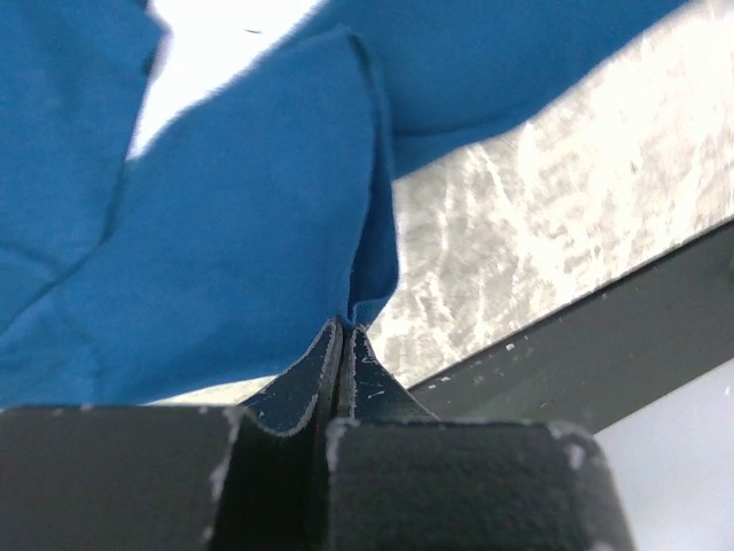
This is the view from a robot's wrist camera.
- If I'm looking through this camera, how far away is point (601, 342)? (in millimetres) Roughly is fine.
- 336 millimeters
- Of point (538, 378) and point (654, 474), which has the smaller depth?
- Point (538, 378)
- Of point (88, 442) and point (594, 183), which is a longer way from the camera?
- Point (594, 183)
